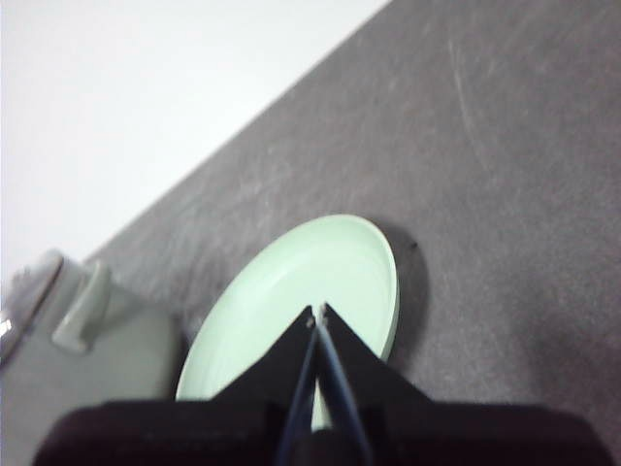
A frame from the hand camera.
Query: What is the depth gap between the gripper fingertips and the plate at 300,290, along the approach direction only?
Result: Looks like 19.7 cm.
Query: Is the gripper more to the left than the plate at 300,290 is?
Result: No
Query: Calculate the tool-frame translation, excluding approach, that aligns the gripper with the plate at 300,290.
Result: You'd move 1.4 cm to the left and 10.0 cm down.
